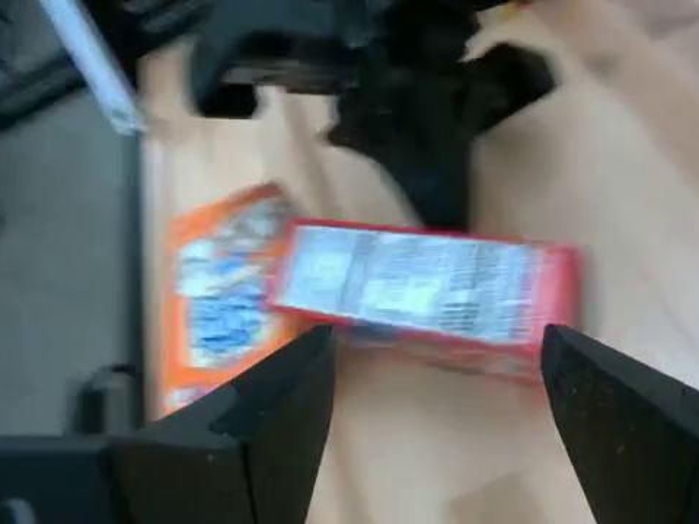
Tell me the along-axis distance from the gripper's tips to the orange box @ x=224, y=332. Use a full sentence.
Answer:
The fingertips would come level with the orange box @ x=224, y=332 after a forward move of 10.3 cm.
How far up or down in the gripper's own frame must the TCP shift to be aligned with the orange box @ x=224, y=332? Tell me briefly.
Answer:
Move 5.3 cm down.
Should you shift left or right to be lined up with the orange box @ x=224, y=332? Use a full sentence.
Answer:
In this image, the orange box @ x=224, y=332 sits on the gripper's left.
